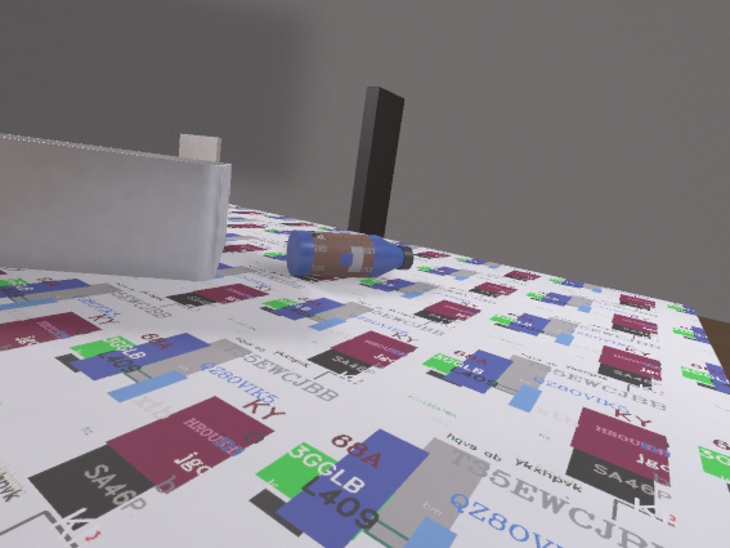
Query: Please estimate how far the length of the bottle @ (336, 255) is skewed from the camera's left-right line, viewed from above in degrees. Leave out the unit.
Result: 26
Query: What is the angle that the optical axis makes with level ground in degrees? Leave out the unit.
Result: 13
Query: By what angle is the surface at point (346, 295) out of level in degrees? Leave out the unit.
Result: 0
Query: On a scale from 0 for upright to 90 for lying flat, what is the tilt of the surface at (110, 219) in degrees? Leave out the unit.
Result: 0
